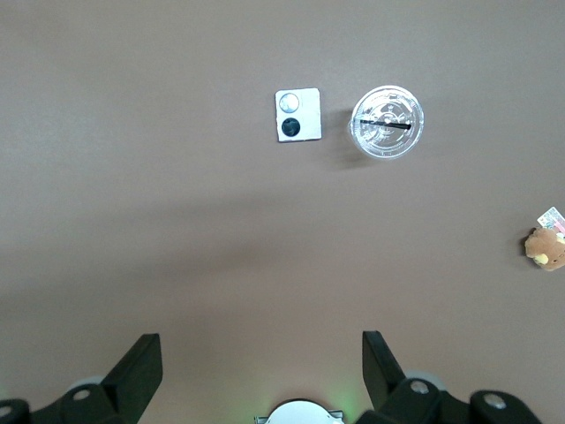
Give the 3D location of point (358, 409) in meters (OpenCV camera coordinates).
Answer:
(0.156, 0.414, 0.715)

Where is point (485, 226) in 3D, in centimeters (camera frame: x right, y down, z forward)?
(37.2, 2.4, 62.9)

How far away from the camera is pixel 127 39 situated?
0.571 m

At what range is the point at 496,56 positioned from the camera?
0.568 metres

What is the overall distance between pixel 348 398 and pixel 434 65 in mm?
663

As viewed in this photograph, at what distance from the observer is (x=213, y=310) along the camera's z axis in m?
0.672

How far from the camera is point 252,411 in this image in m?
0.720

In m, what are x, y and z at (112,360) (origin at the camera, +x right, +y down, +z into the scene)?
(-0.354, 0.303, 0.696)

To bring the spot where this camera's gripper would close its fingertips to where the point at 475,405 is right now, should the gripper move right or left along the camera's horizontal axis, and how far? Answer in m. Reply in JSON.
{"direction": "right", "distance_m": 0.065}

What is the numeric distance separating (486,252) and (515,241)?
0.179 ft

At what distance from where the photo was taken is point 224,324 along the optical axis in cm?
67.8

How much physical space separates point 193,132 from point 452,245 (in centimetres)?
51.8

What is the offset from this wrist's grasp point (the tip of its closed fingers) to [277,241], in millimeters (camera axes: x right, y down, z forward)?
(-2, -7, 477)

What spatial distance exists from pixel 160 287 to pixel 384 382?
0.619 metres

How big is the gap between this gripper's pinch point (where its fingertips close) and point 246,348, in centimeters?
57.1

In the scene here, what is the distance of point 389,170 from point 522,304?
0.378m

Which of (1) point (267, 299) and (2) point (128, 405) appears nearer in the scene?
(2) point (128, 405)

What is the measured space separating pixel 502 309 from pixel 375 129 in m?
0.474

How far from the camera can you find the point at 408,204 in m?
0.623

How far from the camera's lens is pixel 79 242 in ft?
2.117

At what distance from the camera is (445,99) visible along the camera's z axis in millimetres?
585

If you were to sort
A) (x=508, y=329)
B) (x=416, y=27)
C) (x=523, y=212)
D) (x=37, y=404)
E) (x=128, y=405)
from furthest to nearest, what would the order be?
(x=37, y=404), (x=508, y=329), (x=523, y=212), (x=416, y=27), (x=128, y=405)

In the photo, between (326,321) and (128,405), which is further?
(326,321)

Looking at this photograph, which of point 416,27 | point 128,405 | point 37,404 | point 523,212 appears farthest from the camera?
point 37,404

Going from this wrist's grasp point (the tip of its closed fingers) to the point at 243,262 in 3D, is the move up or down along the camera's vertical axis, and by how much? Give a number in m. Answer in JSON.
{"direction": "down", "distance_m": 0.034}

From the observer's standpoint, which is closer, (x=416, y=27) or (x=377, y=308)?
(x=416, y=27)

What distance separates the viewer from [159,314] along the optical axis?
675 millimetres
